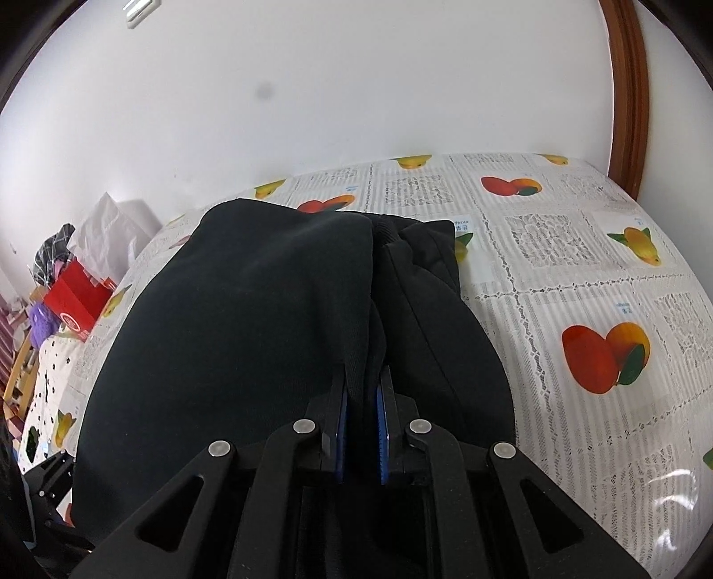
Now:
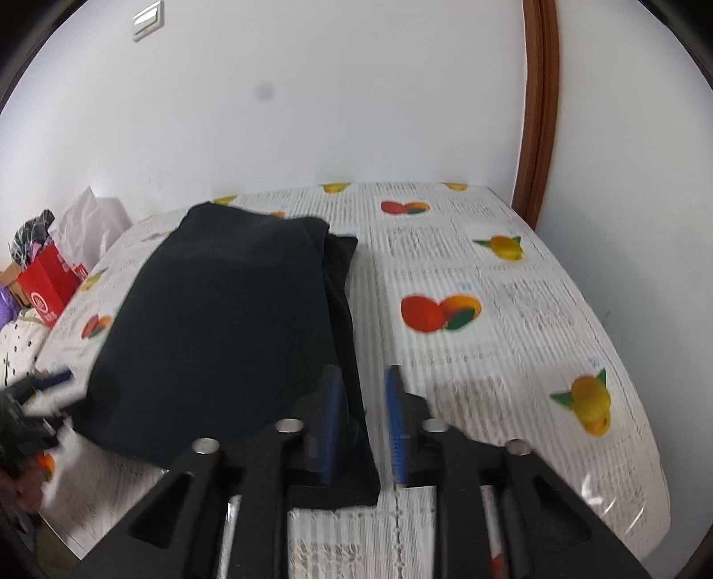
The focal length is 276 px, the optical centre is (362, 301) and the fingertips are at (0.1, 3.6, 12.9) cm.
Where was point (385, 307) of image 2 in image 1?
[543, 352]
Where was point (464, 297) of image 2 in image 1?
[630, 327]
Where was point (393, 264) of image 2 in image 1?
[534, 275]
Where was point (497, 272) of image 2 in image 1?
[647, 284]
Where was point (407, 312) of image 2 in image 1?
[574, 360]
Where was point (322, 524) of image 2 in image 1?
out of view
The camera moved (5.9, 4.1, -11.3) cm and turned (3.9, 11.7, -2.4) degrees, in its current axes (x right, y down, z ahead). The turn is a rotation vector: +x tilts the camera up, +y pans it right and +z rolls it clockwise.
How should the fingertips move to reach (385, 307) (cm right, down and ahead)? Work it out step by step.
Match in image 1: (543, 352)
Lens distortion: too large to triangulate
Depth ≈ 27.6 cm
Right of the camera = (x - centre x) × depth / focal length = (385 - 362) × 27.6 / 276 = 2.3 cm
Down from the camera = (y - centre y) × depth / focal length = (307 - 301) × 27.6 / 276 = 0.6 cm
Offset = (right, down, depth) - fingertips = (2.3, 0.6, 27.6) - (0.1, 3.6, 12.9) = (2.2, -3.0, 14.7) cm
Is that point where the fingertips would close? no
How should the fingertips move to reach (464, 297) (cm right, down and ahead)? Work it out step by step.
Match in image 1: (630, 327)
Lens distortion: too large to triangulate
Depth ≈ 28.1 cm
Right of the camera ≈ 10.9 cm
Down from the camera ≈ -0.4 cm
Offset = (right, down, depth) - fingertips = (10.9, -0.4, 28.1) - (0.1, 3.6, 12.9) = (10.8, -4.0, 15.2) cm
Is that point where the fingertips would close? no
